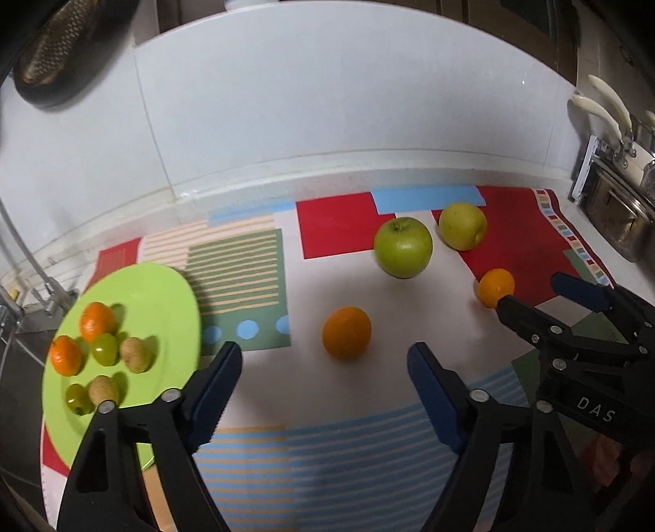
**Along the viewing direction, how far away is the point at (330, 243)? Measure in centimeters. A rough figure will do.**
24 centimeters

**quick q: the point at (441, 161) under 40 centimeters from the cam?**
yes

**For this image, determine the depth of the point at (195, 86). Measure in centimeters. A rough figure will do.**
17 centimeters

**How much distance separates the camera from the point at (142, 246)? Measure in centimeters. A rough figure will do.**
25 centimeters

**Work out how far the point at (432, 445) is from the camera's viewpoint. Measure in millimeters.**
117 millimeters

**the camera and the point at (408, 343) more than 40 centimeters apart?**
no

